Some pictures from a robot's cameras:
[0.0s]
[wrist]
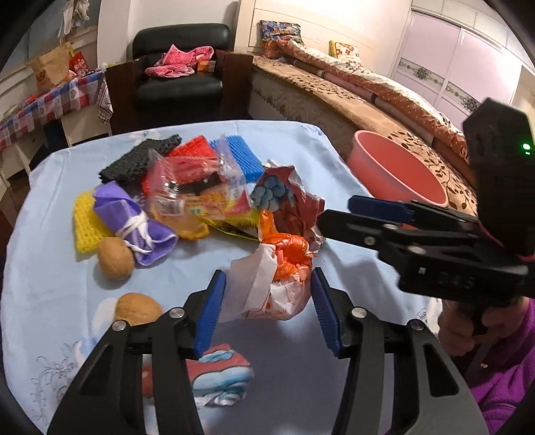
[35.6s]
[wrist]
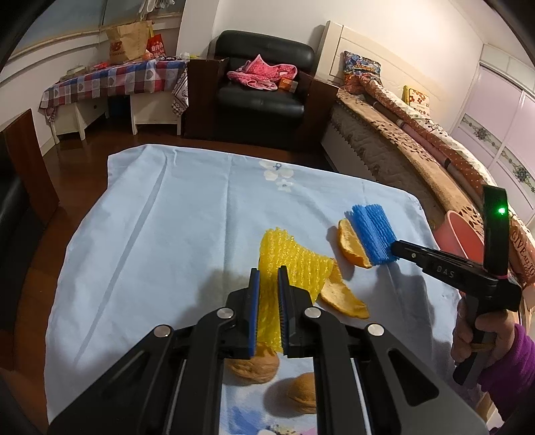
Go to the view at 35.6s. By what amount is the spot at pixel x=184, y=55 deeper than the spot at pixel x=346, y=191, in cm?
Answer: 61.4cm
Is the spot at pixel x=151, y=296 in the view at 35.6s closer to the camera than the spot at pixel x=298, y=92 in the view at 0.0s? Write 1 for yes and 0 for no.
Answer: 1
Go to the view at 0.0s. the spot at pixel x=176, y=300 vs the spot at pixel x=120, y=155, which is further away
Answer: the spot at pixel x=120, y=155
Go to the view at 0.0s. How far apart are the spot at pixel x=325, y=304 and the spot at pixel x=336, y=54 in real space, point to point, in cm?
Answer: 228.4cm
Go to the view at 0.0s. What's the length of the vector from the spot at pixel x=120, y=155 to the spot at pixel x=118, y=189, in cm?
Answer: 11.6cm
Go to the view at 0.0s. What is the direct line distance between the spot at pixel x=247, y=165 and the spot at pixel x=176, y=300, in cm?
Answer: 17.0cm
